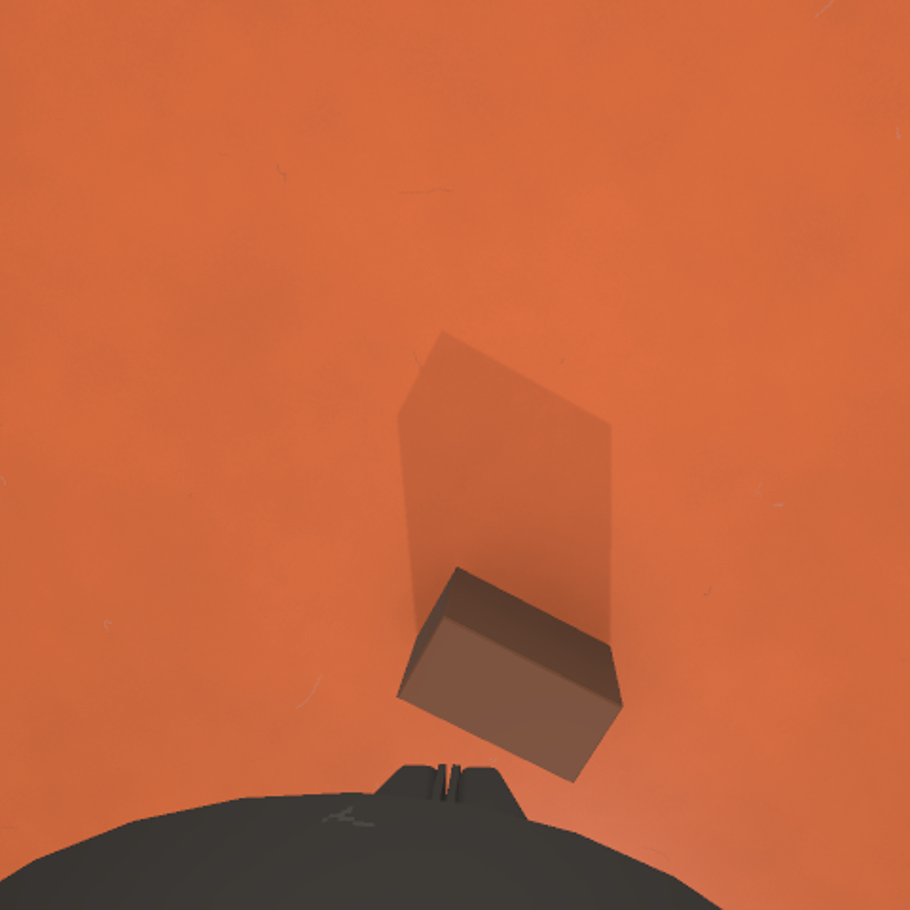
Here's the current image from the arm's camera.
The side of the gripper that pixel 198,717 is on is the left.
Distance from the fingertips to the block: 8.9 centimetres.
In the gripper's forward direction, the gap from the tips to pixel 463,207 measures 11.8 centimetres.
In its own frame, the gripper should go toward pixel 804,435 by 9.4 centimetres right and 3.3 centimetres up.
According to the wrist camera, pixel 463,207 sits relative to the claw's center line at 9.8 centimetres up.
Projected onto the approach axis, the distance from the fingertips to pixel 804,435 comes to 11.9 centimetres.
